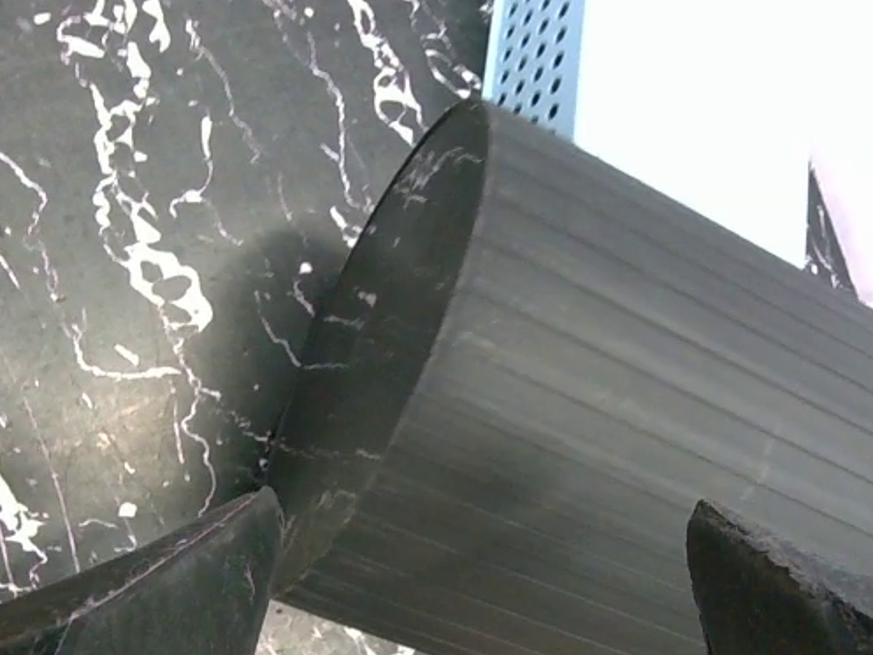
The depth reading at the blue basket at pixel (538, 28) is 37 centimetres.
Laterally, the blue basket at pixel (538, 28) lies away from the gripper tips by 3 centimetres to the right.
